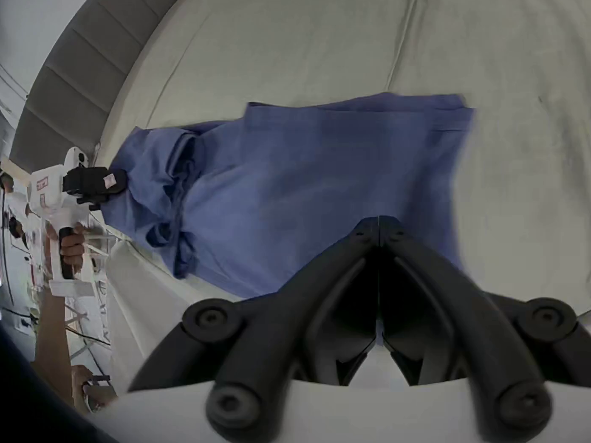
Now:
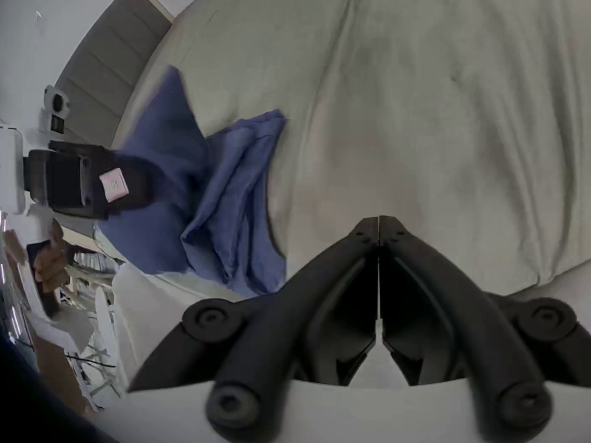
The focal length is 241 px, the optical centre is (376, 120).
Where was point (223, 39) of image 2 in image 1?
[253, 7]
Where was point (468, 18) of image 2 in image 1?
[550, 35]
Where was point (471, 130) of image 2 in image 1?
[558, 158]
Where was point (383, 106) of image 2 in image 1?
[468, 118]
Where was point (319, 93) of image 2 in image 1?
[387, 89]
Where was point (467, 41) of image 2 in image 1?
[552, 60]
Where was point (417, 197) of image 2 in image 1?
[505, 226]
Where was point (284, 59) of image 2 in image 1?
[337, 40]
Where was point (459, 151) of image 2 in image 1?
[547, 180]
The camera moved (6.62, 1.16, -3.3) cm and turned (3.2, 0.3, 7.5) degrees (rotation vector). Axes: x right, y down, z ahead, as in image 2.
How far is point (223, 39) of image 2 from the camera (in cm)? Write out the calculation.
Match in image 1: (253, 7)
Lens distortion: too large to triangulate
Depth: about 42.4 cm
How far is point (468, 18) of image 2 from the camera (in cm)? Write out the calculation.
Match in image 1: (550, 35)
Lens distortion: too large to triangulate
Depth: about 23.7 cm
